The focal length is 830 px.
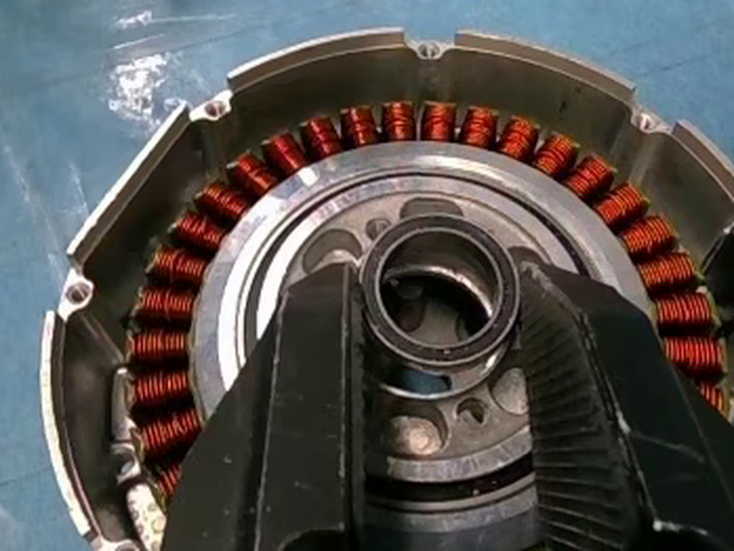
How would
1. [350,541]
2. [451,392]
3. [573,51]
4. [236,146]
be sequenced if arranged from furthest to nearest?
[573,51], [236,146], [451,392], [350,541]

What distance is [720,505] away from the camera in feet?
0.211

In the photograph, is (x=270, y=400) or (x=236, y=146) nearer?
(x=270, y=400)

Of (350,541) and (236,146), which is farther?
(236,146)

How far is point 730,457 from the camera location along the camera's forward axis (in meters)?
0.069

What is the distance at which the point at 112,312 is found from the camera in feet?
0.373

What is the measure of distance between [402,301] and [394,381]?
0.012 meters

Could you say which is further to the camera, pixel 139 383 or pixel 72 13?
pixel 72 13

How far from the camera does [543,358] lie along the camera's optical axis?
0.302 ft

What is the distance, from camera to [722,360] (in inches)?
4.26

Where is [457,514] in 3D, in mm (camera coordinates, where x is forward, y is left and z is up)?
(96, -10, -27)

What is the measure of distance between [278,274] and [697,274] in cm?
5.7

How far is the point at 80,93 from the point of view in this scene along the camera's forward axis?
16.3cm

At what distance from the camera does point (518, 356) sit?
10.2 cm

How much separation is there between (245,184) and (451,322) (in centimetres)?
3.6

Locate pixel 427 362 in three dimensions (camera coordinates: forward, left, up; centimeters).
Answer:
(9.8, -0.7, -1.0)

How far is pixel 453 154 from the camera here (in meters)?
0.115

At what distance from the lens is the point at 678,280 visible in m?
0.112

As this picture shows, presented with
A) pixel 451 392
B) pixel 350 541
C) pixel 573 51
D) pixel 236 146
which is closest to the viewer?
pixel 350 541

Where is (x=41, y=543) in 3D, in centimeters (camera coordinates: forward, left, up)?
(12.4, 4.8, -4.0)

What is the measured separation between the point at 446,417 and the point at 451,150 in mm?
37

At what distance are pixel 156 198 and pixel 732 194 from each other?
7.9 centimetres

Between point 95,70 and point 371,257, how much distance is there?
93 mm
